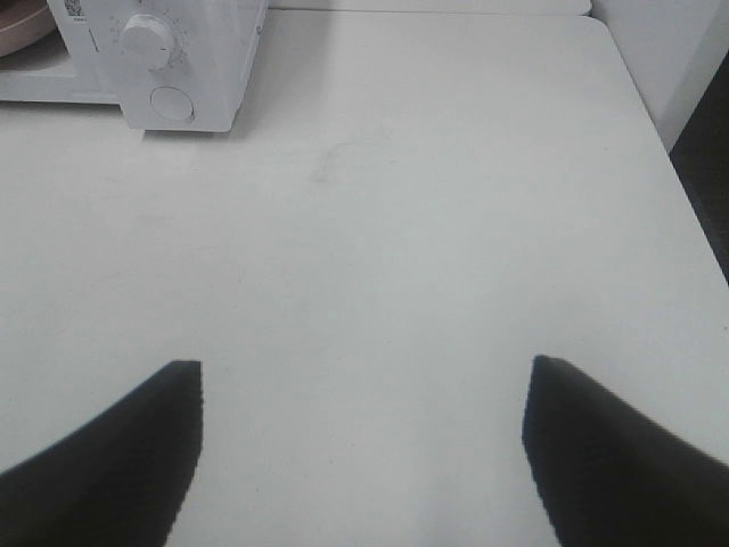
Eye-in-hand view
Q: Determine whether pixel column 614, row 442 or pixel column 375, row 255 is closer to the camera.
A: Pixel column 614, row 442 sits closer.
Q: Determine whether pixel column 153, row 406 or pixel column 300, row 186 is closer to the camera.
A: Pixel column 153, row 406 sits closer.
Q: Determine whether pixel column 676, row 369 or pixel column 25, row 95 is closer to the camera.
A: Pixel column 676, row 369 sits closer.
